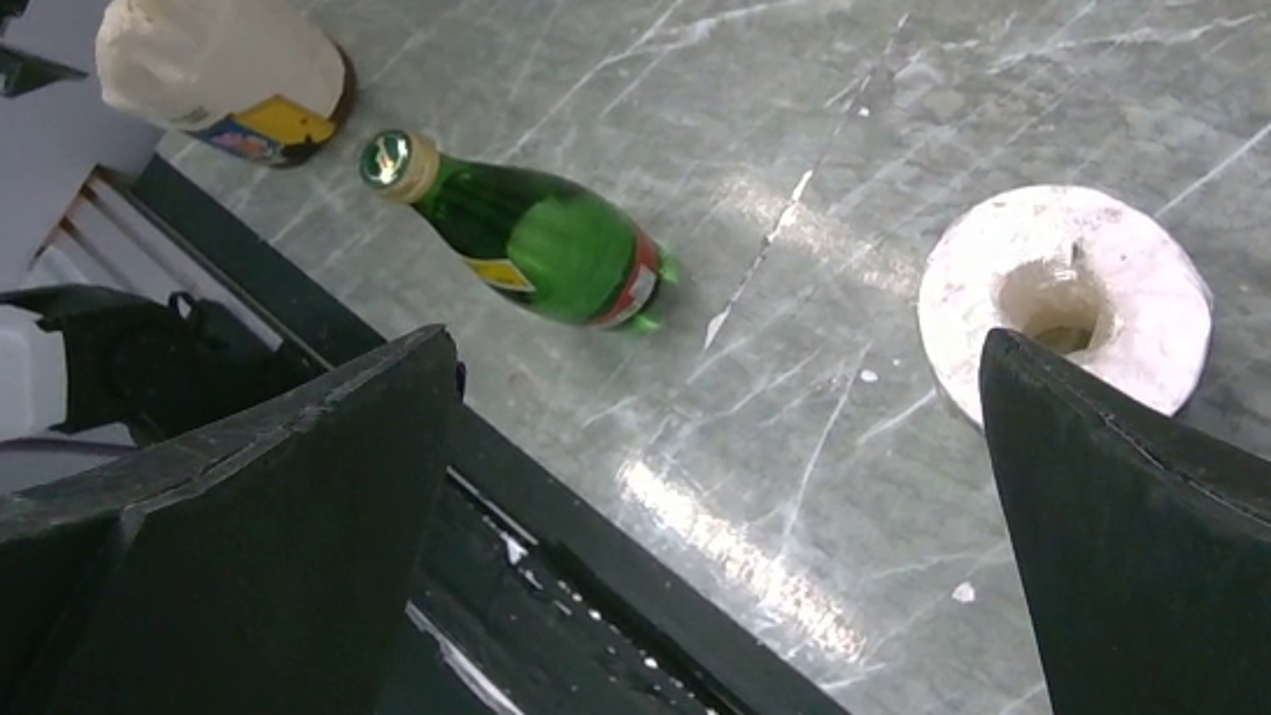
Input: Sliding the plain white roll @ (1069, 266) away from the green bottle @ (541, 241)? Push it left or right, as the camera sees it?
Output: Right
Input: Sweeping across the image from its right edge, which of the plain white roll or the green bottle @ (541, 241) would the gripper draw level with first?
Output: The plain white roll
